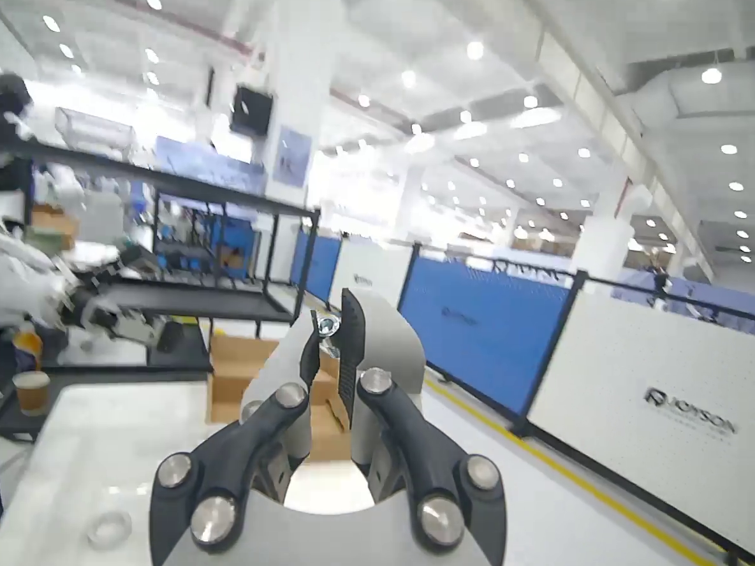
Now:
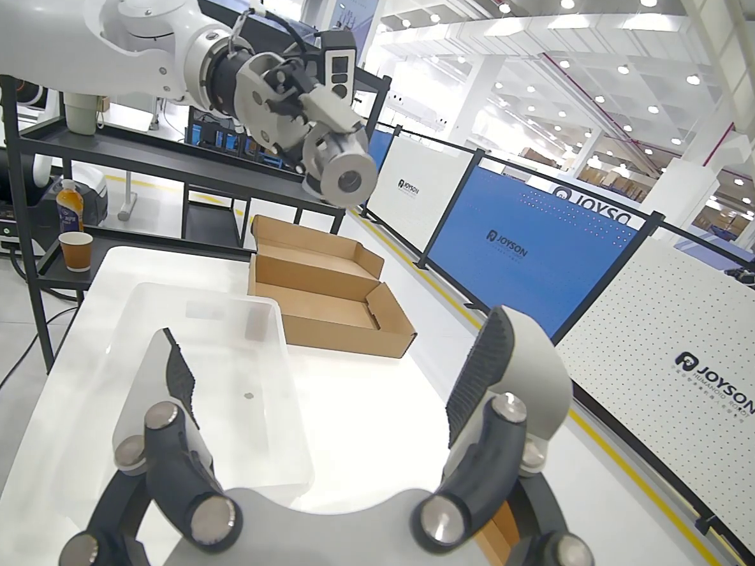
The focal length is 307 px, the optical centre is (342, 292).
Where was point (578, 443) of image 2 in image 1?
[583, 511]
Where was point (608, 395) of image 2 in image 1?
[597, 450]
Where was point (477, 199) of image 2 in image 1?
[427, 282]
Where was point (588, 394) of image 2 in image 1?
[578, 450]
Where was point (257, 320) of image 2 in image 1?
hidden
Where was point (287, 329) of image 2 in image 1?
hidden
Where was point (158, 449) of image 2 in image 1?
on the gripper
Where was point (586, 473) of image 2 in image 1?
[599, 542]
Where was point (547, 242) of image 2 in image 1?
[497, 311]
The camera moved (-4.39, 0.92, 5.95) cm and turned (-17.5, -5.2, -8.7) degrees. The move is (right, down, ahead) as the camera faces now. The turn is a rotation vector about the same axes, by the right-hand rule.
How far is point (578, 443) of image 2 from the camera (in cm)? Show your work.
In image 1: (583, 511)
Lens distortion: too large to triangulate
Depth by eye ≈ 141.5 cm
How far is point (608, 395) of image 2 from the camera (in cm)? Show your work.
In image 1: (597, 450)
Lens distortion: too large to triangulate
Depth by eye ≈ 164.8 cm
